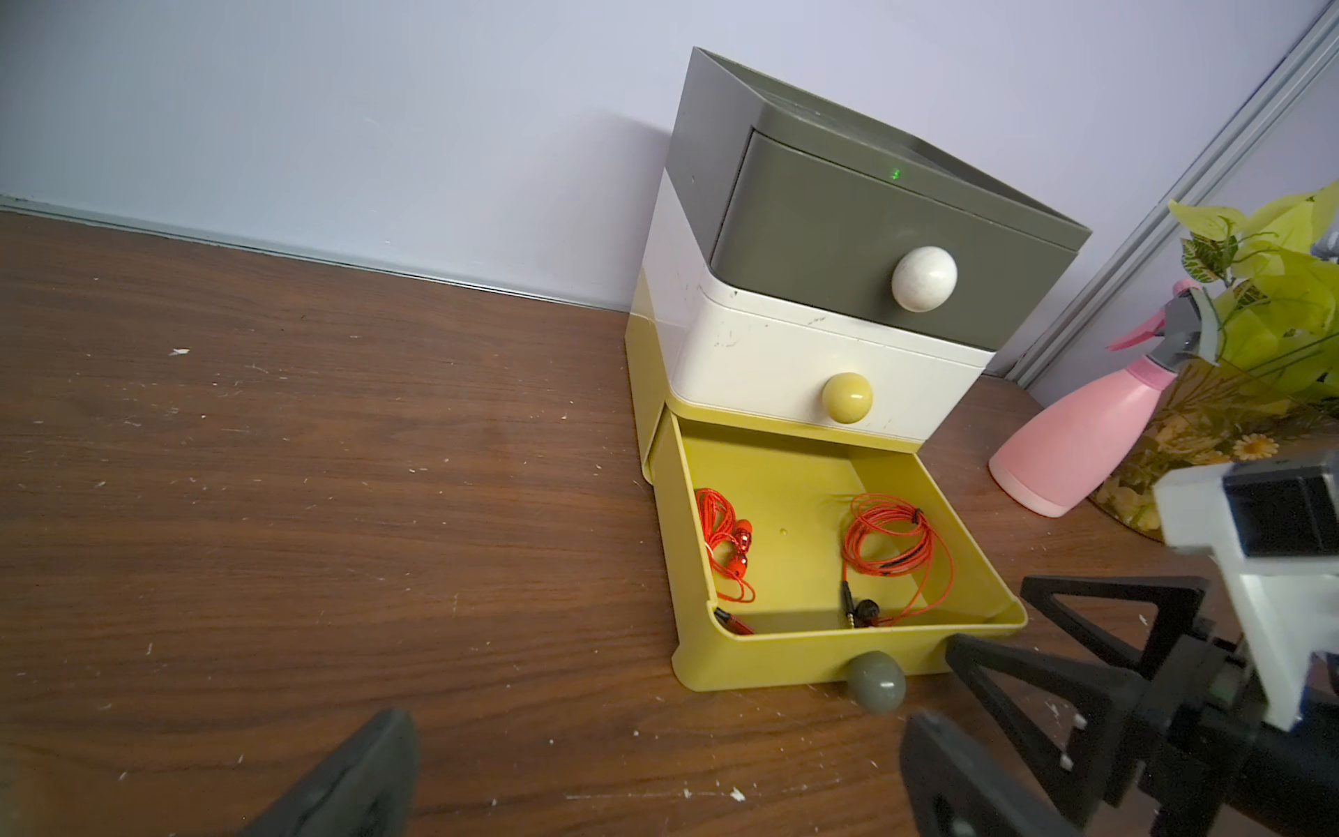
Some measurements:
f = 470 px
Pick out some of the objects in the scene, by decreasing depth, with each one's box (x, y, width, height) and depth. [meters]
pink spray bottle: [989, 280, 231, 237]; 0.453 m
red wired earphones: [842, 493, 113, 133]; 0.355 m
red wired earphones: [696, 488, 61, 115]; 0.311 m
three-tier drawer organizer: [626, 50, 463, 640]; 0.247 m

